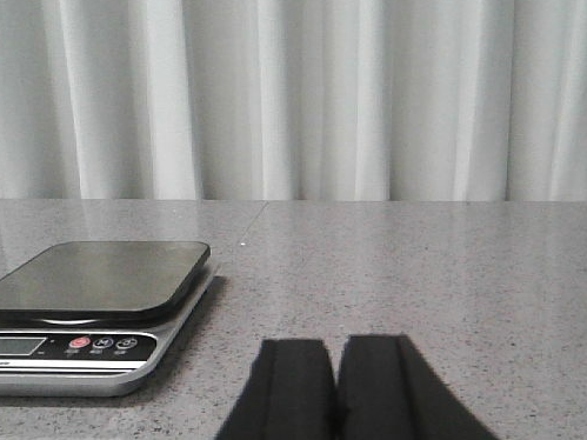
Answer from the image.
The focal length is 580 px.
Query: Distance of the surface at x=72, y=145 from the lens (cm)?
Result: 85.4 centimeters
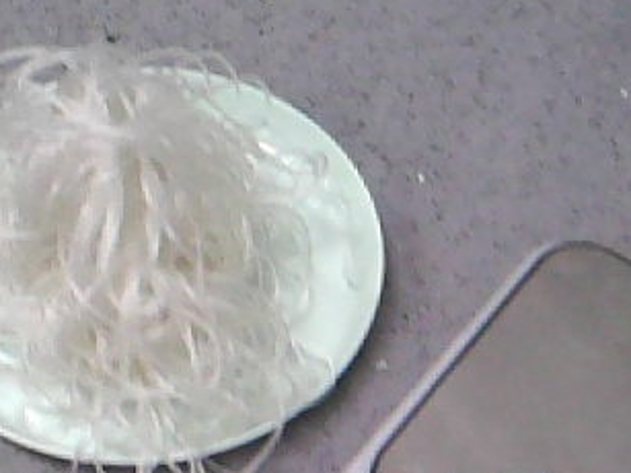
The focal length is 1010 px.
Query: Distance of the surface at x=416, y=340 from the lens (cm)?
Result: 39.8 centimeters
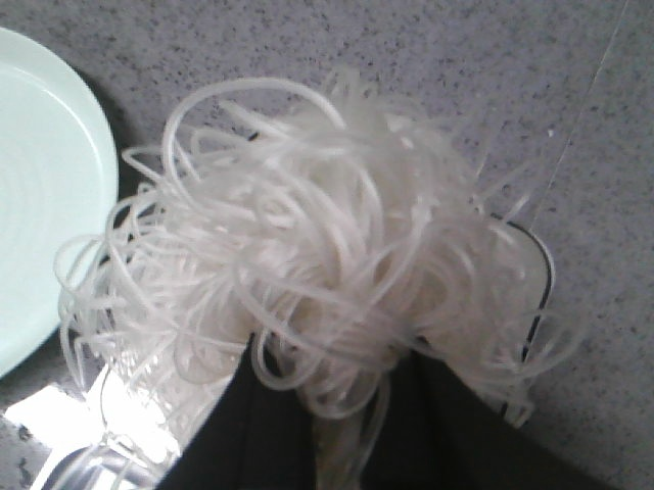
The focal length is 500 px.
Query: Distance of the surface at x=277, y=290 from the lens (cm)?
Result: 11.0 centimeters
